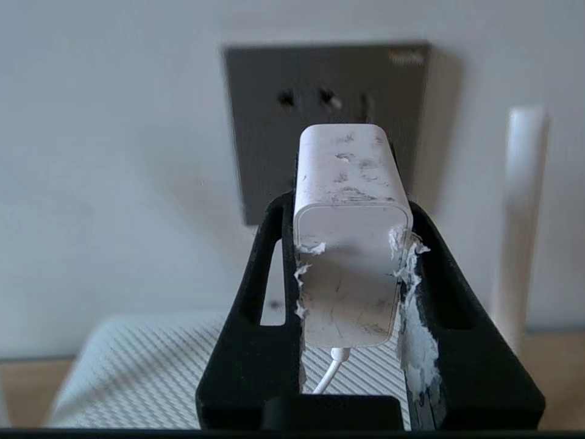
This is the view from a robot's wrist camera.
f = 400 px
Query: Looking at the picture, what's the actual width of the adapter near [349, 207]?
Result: Approximately 2.8 centimeters.
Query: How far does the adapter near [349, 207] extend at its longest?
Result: That's around 6.8 centimeters.
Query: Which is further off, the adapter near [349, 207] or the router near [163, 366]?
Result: The router lies farther out.
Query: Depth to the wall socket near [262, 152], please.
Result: Somewhere near 19.3 centimeters.
